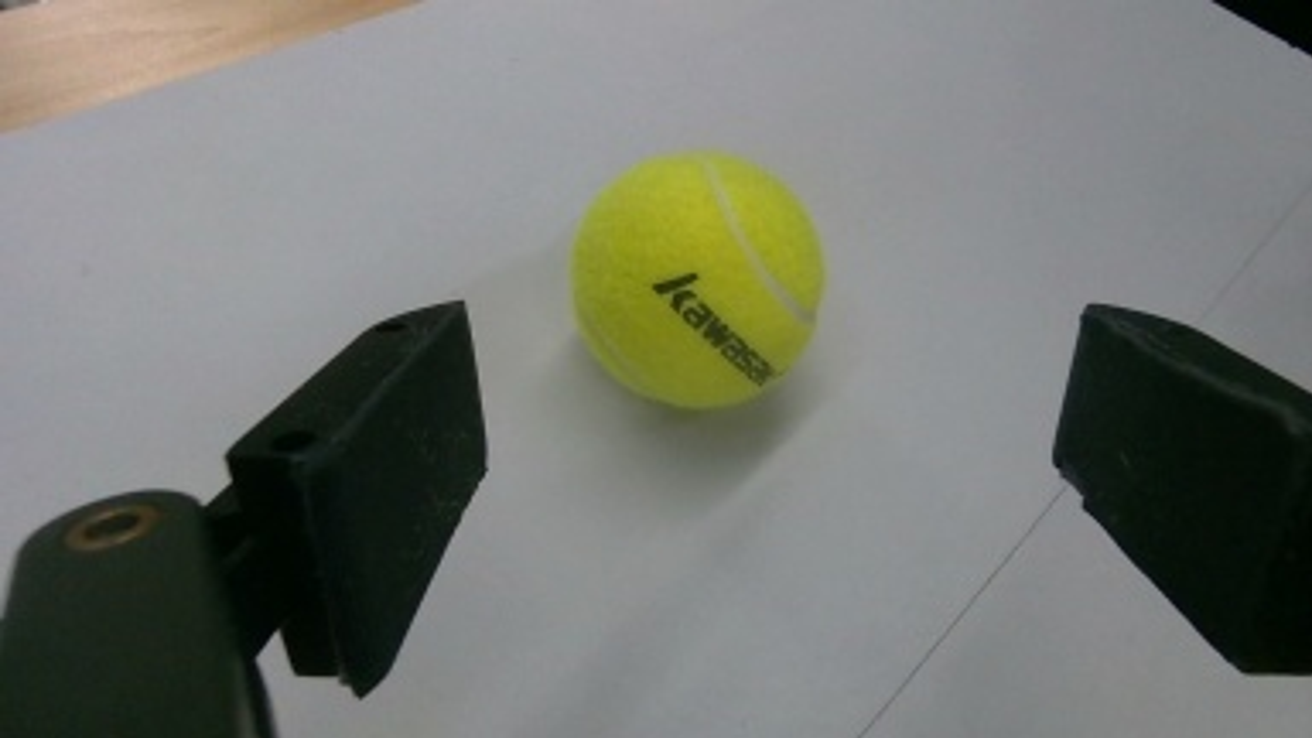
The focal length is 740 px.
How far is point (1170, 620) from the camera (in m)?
0.202
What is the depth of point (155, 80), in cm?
28.1
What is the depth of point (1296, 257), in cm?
29.9
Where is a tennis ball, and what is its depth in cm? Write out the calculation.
Pixel: (695, 247)
Opposite edges: (655, 399), (735, 159)
Size in pixels = √((735 - 655)² + (399 - 159)²) = 253 px
True size ≈ 6.1 cm
Depth = focal length · true size / size in pixels = 740 · 6.1 / 253 = 17.8 cm
